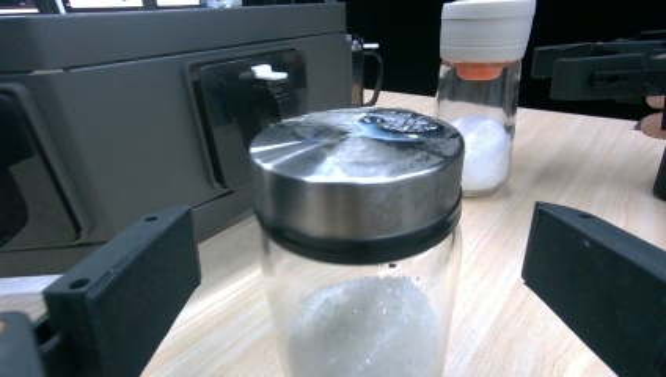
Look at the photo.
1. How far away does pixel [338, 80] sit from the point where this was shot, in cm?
27
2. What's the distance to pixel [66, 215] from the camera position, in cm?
16
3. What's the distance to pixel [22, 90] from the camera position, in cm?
14
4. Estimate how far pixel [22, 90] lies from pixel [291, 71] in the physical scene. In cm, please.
13
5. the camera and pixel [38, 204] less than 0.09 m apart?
no
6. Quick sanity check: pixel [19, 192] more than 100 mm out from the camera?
yes
